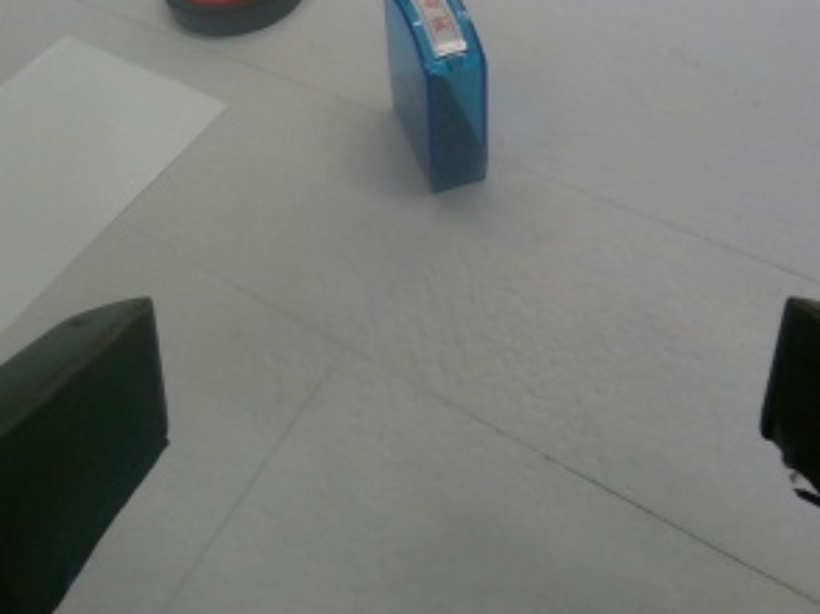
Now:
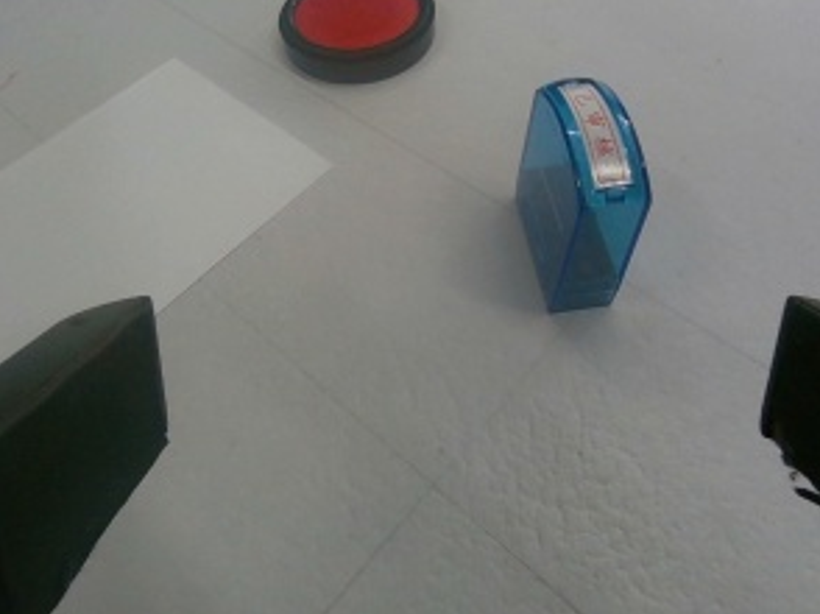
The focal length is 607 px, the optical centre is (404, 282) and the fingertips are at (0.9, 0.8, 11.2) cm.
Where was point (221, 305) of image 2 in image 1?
[139, 236]
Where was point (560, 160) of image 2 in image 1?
[411, 51]
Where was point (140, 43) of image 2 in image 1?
[30, 27]
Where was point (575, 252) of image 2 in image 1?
[437, 125]
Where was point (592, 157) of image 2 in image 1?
[431, 35]
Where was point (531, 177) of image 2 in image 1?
[400, 82]
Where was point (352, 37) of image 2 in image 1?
out of view
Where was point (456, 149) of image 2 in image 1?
[337, 75]
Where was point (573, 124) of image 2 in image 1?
[415, 15]
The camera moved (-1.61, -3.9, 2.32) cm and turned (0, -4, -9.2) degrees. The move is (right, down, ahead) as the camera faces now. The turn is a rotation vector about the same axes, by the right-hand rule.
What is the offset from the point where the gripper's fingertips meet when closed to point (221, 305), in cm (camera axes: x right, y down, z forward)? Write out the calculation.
Match in image 1: (139, 236)
Lens distortion: small
With the camera's turn undone = (139, 236) rotated by (0, 4, 9.2) degrees = (198, 200)
Disparity in y = 200 - 305 = -105 px
Pixels from centre = 200 - 282 = -82 px
Depth = (focal length * move down - pixels from centre * move ahead) / disparity = (607 * (-3.9) - (-82) * 2.32) / (-105) = (-2367.3 - (-190.24)) / (-105) = -2177.06 / (-105) = 20.7 cm
Right of the camera = (x - centre x) * depth / focal length = (221 - 404) * 20.7 / 607 = -6.2 cm
Down from the camera = (y - centre y) * depth / focal length = (305 - 282) * 20.7 / 607 = 0.8 cm
From the fingertips = (right, down, depth) - fingertips = (-6.2, 0.8, 20.7) - (0.9, 0.8, 11.2) = (-7.1, 0.0, 9.5) cm
Between the fingers? no
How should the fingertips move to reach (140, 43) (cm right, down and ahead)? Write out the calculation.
Match in image 1: (30, 27)
Lens distortion: small
With the camera's turn undone = (30, 27) rotated by (0, 4, 9.2) degrees = (129, -15)
Disparity in y = -15 - 43 = -58 px
Pixels from centre = -15 - 282 = -297 px
Depth = (focal length * move down - pixels from centre * move ahead) / disparity = (607 * (-3.9) - (-297) * 2.32) / (-58) = (-2367.3 - (-689.04)) / (-58) = -1678.26 / (-58) = 28.9 cm
Right of the camera = (x - centre x) * depth / focal length = (140 - 404) * 28.9 / 607 = -12.6 cm
Down from the camera = (y - centre y) * depth / focal length = (43 - 282) * 28.9 / 607 = -11.4 cm
From the fingertips = (right, down, depth) - fingertips = (-12.6, -11.4, 28.9) - (0.9, 0.8, 11.2) = (-13.5, -12.2, 17.7) cm
Between the fingers? no
